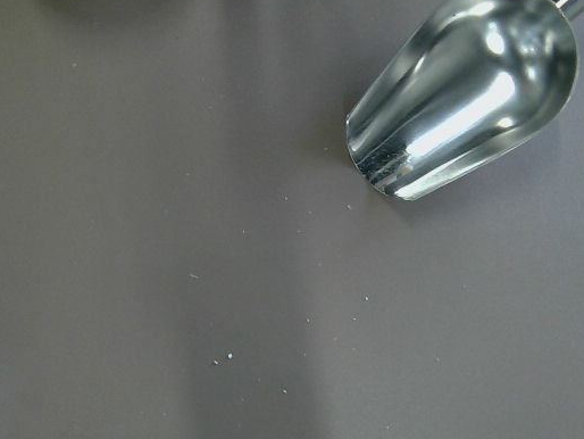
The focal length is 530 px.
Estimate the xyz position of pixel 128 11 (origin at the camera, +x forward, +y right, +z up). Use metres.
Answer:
(0.379, -0.117, 0.149)

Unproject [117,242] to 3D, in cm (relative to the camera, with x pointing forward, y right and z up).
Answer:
(37.6, -12.3, -1.7)

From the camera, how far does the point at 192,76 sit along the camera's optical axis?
37.2 centimetres

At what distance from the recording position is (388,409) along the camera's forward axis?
0.350 meters

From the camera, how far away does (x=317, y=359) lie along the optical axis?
357 mm

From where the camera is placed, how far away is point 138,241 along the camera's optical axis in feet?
1.227

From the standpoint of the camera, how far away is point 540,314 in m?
0.340

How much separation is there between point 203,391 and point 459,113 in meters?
0.251

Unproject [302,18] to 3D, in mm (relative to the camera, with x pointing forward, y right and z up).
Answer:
(364, 8, 139)

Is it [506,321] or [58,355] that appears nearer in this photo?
[506,321]

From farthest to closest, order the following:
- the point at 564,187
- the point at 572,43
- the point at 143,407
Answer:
the point at 143,407
the point at 564,187
the point at 572,43

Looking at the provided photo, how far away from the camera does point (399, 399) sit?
0.349m

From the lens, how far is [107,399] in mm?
374

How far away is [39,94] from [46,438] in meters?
0.246

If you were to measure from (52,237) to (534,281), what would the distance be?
1.097 feet

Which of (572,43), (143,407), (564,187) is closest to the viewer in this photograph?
(572,43)

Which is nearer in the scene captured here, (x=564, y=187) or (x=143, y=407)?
(x=564, y=187)

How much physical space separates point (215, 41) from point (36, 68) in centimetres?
13.3

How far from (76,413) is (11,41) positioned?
10.75 inches

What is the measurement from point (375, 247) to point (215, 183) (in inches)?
4.70

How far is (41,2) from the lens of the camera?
38.8cm

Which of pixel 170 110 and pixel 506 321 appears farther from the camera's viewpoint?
pixel 170 110

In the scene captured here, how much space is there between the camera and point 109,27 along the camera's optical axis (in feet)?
1.249
